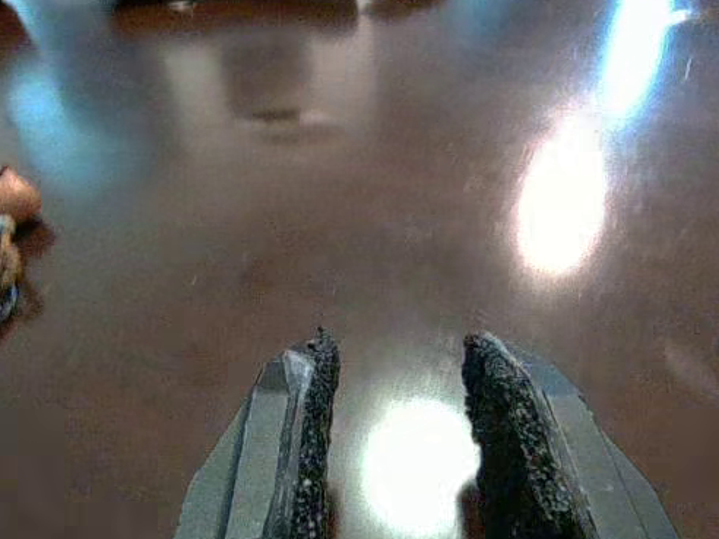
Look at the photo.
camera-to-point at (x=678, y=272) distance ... 16.8cm.
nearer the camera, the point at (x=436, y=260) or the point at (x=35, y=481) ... The point at (x=35, y=481).
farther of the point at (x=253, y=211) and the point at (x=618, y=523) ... The point at (x=253, y=211).
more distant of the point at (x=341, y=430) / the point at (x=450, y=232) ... The point at (x=450, y=232).
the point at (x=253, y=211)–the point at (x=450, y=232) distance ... 6.8cm.
